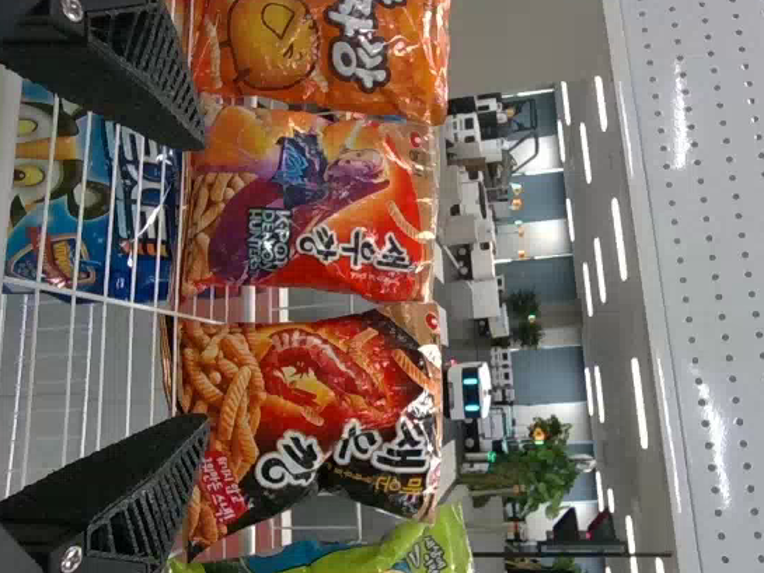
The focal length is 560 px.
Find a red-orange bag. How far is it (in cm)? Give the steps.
Location: (303, 27)
Opposite edges: (203, 14), (449, 47)
Size in the image = √((449 − 203)² + (47 − 14)²) = 248 px
Physical size ≈ 21.2 cm
Distance from the camera = focal length × physical size / size in the image = 560 × 21.2 / 248 = 47.9 cm
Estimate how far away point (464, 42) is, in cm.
207.6
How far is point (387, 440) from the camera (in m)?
0.399
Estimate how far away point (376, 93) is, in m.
0.467
